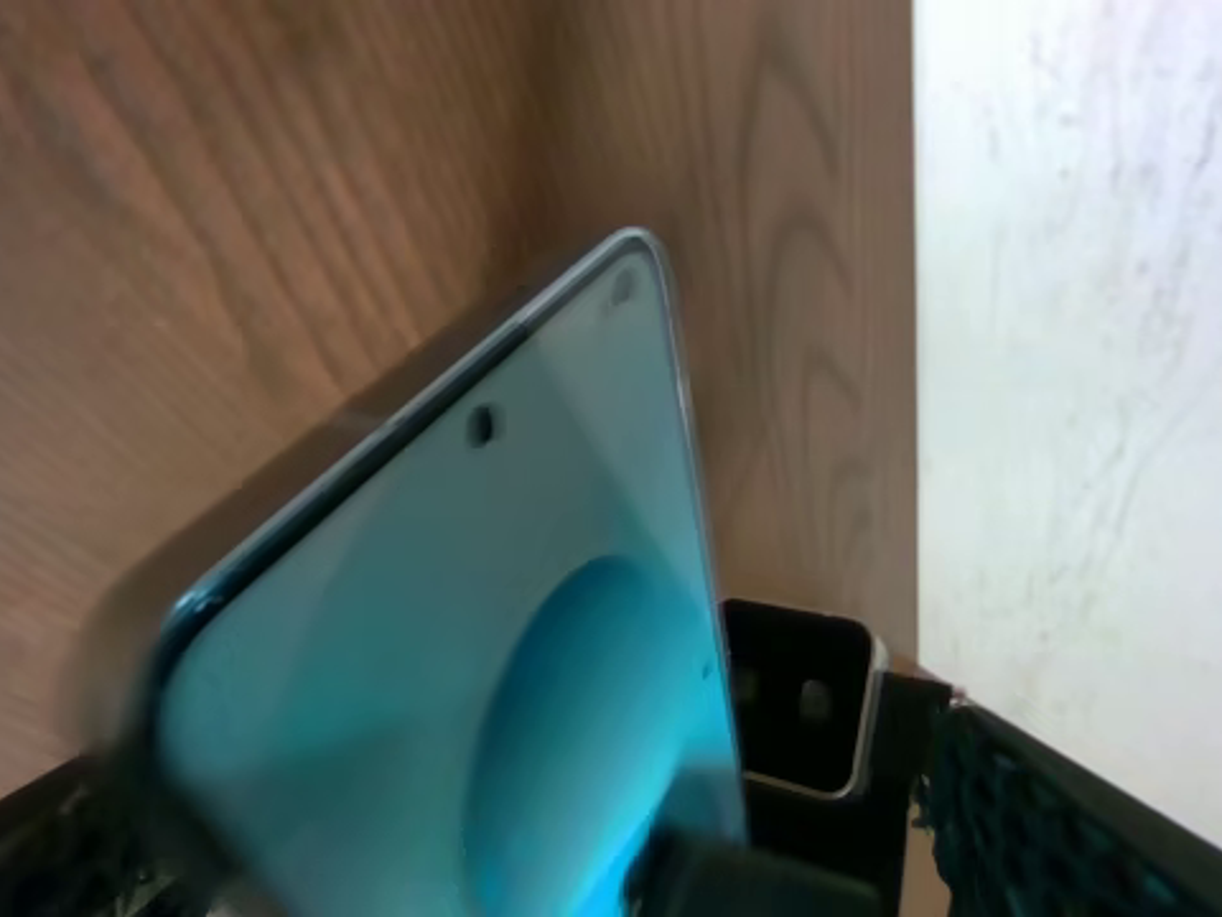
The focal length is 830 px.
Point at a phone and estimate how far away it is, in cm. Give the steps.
Location: (808, 658)
Opposite edges: (779, 786), (809, 613)
Size in the image = √((809 − 779)² + (786 − 613)²) = 176 px
True size ≈ 4.0 cm
Depth = focal length × true size ÷ size in the image = 830 × 4.0 ÷ 176 = 18.9 cm
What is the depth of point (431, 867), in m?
0.072
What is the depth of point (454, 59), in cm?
26.0
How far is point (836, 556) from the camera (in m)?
0.675
